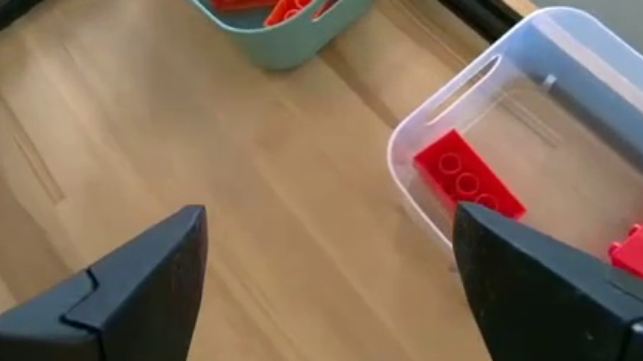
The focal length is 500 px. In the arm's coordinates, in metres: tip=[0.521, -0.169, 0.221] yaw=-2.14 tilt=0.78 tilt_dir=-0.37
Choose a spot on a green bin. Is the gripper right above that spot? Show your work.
Green bin: pixel (302, 39)
Where the gripper would land: (375, 307)
Offset right in the image ≈ -0.035 m
Offset up in the image ≈ 0.165 m
Image right, in the arm's axes = (cos(yaw), sin(yaw)) = (cos(-2.14), sin(-2.14)) = (-0.539, -0.842)
Image up, in the arm's axes = (-sin(yaw), cos(yaw)) = (0.842, -0.539)
Move = offset right × image right + offset up × image up = -0.035 × (-0.539, -0.842) + 0.165 × (0.842, -0.539) = (0.158, -0.059) m
Target = tip + move = (0.521, -0.169) + (0.158, -0.059) = (0.679, -0.228) m
Distance to move = √(0.158² + (-0.059)²) = 0.169 m
Lined up (within 0.02 m)? 0.169 ≥ 0.02, so no
